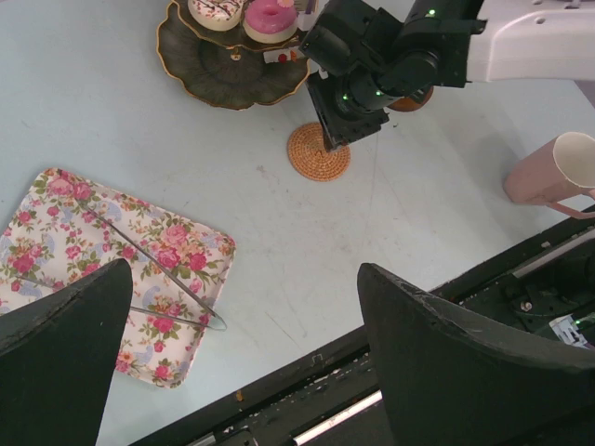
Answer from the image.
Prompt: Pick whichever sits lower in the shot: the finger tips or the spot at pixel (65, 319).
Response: the spot at pixel (65, 319)

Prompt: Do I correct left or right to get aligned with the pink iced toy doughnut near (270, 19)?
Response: right

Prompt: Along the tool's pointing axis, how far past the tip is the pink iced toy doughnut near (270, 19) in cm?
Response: 42.9cm

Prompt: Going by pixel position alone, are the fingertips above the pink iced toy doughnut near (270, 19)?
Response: no

